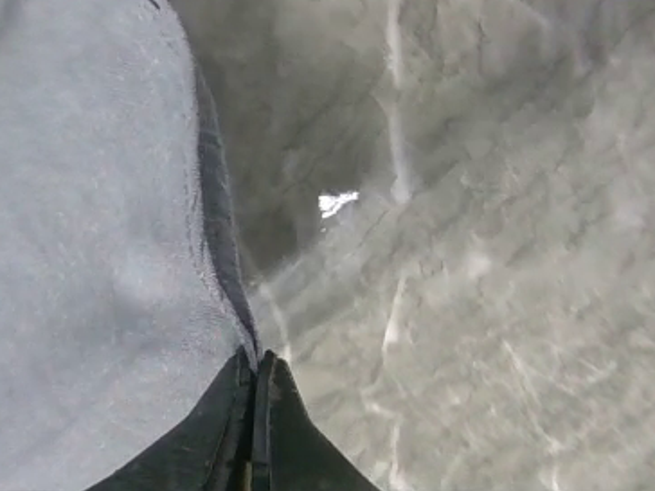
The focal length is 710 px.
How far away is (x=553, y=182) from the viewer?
0.170 m

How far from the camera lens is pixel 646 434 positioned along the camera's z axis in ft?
0.673

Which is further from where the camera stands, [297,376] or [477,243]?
[297,376]

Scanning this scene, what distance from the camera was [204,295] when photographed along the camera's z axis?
190 mm

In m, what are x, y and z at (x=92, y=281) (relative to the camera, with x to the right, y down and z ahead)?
(-0.065, 0.010, 0.192)

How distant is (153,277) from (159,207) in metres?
0.021

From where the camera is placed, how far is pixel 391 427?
0.214 metres

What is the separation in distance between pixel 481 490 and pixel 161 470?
16.5 centimetres

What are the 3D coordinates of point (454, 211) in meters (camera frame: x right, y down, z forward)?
(0.031, -0.008, 0.176)

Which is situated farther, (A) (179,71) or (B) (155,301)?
(B) (155,301)

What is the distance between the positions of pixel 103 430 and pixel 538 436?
0.135 m

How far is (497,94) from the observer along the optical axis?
0.160m

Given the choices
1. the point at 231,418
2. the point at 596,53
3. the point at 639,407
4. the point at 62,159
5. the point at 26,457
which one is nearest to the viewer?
the point at 231,418

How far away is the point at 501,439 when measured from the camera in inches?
8.35

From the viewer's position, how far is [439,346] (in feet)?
0.647

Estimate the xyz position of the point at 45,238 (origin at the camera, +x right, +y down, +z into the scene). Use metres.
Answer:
(-0.077, -0.002, 0.188)

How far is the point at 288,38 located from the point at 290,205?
41 millimetres

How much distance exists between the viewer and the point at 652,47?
0.153 meters

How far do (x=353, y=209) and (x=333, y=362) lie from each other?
0.163ft

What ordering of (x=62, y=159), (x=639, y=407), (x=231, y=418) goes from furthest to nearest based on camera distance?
(x=639, y=407) > (x=62, y=159) > (x=231, y=418)

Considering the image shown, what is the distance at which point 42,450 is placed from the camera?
0.228 m
